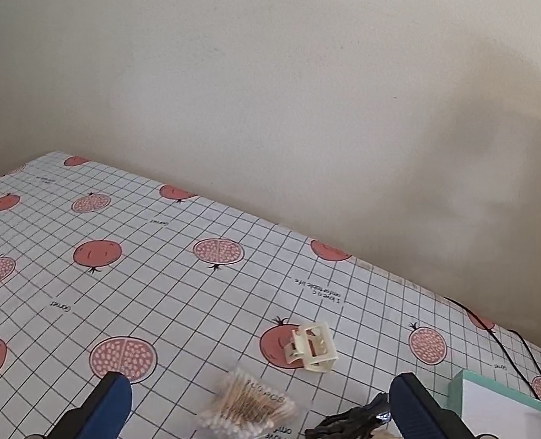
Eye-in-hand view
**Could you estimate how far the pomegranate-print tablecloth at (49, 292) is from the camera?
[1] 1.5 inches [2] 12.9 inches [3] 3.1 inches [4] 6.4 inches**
[2] 12.9 inches

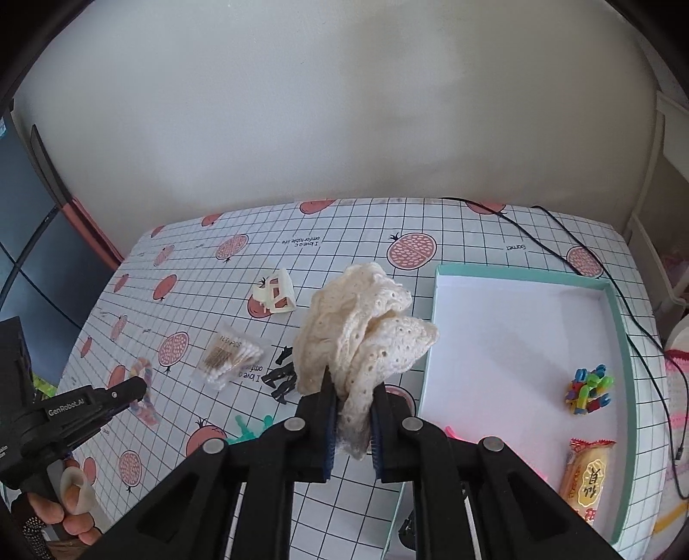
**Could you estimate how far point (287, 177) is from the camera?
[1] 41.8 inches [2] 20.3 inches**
[2] 20.3 inches

